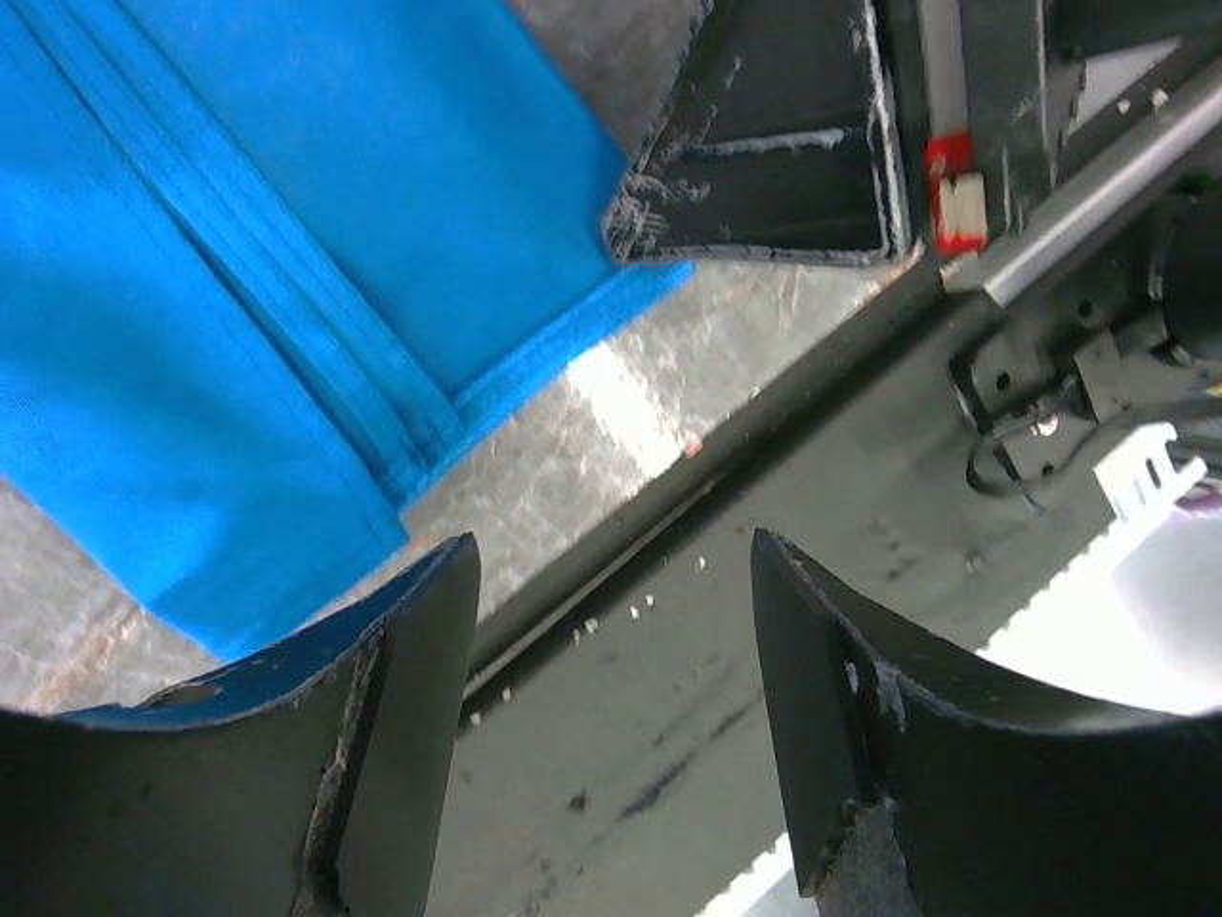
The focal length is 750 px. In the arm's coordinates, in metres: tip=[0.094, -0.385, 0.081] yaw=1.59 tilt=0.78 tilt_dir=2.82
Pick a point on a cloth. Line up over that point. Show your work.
Cloth: at (302, 253)
Spot straight below the gripper: (539, 490)
Offset right in the image ≈ -0.059 m
Offset up in the image ≈ 0.064 m
Image right, in the arm's axes = (cos(yaw), sin(yaw)) = (cos(1.59), sin(1.59)) = (-0.019, 1.000)
Image up, in the arm's axes = (-sin(yaw), cos(yaw)) = (-1.000, -0.019)
Move = offset right * image right + offset up * image up = -0.059 * (-0.019, 1.000) + 0.064 * (-1.000, -0.019) = (-0.063, -0.060) m
Target = tip + move = (0.094, -0.385) + (-0.063, -0.060) = (0.031, -0.445) m
Distance to move = sqrt((-0.063)^2 + (-0.060)^2) = 0.087 m
Lined up before moving (within 0.02 m)? 0.087 >= 0.02, so no
